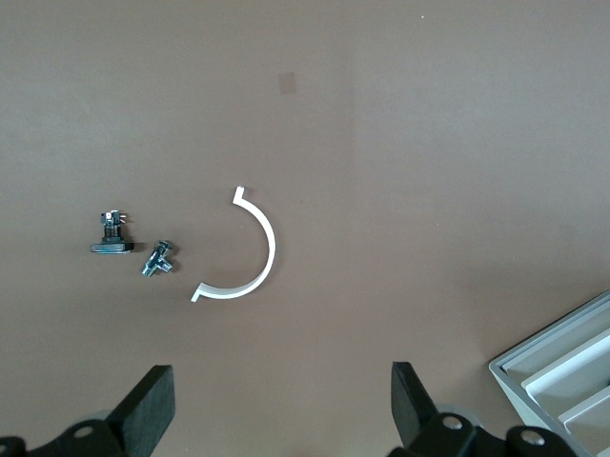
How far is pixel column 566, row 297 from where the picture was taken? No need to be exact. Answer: 61 cm.
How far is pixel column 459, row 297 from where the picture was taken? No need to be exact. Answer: 60 cm.
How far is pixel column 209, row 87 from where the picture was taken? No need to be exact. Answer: 53 cm.
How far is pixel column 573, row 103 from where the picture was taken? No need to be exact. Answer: 55 cm.
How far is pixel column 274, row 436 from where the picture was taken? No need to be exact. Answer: 64 cm.
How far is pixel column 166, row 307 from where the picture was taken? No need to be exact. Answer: 59 cm.
